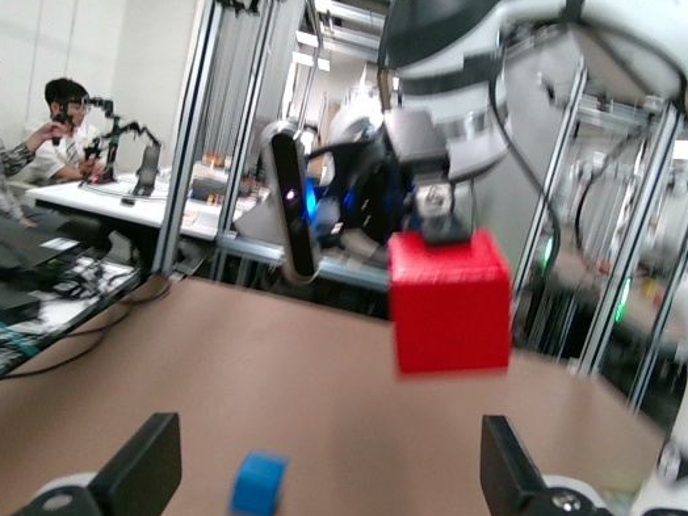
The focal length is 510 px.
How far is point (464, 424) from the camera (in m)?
0.945
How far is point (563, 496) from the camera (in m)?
0.106
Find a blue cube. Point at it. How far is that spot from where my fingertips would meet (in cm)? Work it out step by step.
Where the fingertips would meet: pixel (333, 425), depth ~ 16.4 cm
Blue cube: pixel (259, 485), depth ~ 58.0 cm
Forward = object depth - fingertip depth = 58.0 - 16.4 = 41.6 cm
Right of the fingertips ~ -11.1 cm
Down from the fingertips ~ 22.7 cm
Total distance = sqrt(forward**2 + right**2 + down**2) = sqrt(41.6**2 + (-11.1)**2 + 22.7**2) = 48.7 cm
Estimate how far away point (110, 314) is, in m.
1.020
